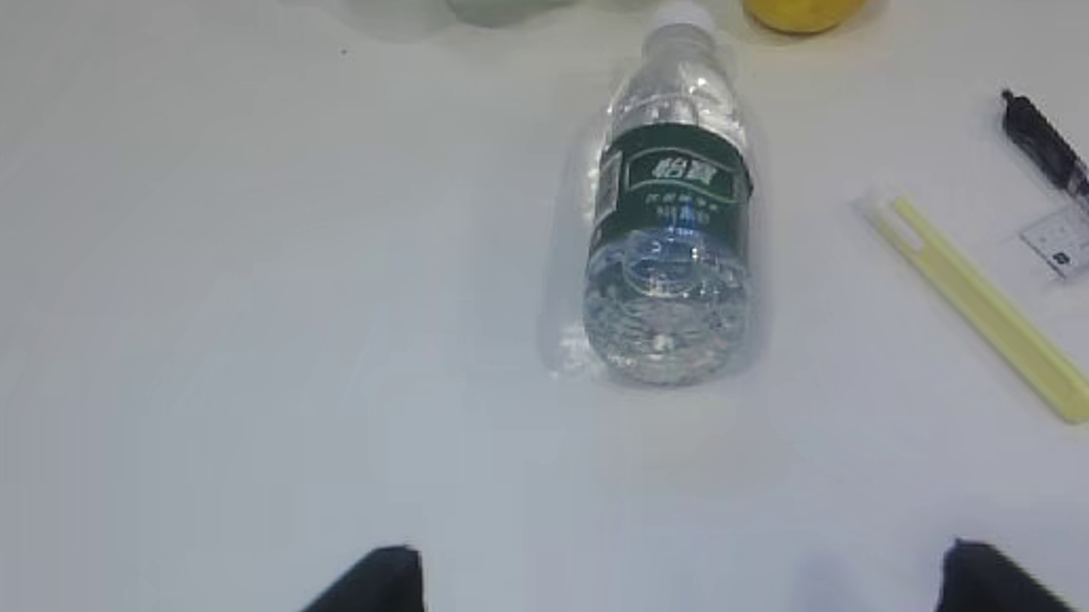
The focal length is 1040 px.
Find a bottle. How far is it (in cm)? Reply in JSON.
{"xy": [665, 296], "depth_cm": 35.2}
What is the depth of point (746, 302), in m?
0.369
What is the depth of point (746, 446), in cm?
37.9
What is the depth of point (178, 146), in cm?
47.4
